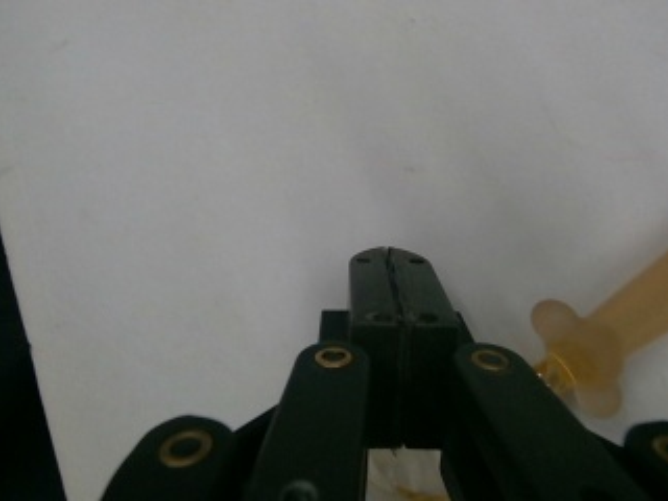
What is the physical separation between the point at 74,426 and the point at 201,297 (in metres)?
0.04

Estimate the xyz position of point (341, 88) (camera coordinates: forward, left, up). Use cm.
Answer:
(12.9, -0.2, 4.6)

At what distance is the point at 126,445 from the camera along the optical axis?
106 millimetres

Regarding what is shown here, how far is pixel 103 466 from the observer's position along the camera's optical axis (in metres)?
0.10

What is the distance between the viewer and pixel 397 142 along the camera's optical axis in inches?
4.86

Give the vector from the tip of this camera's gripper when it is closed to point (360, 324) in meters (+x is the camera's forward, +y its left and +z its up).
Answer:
(-0.038, 0.006, -0.006)

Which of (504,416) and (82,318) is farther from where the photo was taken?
(82,318)

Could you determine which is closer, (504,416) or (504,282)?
(504,416)

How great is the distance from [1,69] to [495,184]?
150 millimetres

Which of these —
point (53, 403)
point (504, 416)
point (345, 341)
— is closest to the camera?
point (504, 416)

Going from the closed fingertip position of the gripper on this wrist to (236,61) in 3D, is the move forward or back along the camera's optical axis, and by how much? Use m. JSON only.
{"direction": "forward", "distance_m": 0.022}

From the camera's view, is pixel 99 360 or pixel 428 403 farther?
pixel 99 360

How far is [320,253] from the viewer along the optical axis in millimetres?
116

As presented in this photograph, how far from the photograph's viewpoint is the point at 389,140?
124 mm

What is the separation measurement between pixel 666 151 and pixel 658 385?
6.1 centimetres

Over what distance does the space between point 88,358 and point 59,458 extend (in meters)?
0.02

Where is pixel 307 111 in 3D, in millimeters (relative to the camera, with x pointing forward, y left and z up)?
(128, 7, 39)

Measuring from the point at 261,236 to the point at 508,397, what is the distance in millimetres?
75

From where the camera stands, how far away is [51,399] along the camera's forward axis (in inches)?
4.33

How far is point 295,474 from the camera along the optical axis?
1.90 inches

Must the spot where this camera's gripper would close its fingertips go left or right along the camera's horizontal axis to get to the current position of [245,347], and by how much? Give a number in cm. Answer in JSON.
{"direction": "left", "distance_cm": 3.2}

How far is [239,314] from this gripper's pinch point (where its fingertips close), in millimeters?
35

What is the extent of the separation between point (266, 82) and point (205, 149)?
2.6 cm

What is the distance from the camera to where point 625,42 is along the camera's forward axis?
0.419ft

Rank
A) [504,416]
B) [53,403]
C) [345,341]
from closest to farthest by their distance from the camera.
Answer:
[504,416], [345,341], [53,403]

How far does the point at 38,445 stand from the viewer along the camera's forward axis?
17.2 cm

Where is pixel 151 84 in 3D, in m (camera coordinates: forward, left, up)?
(0.133, 0.054, 0.049)
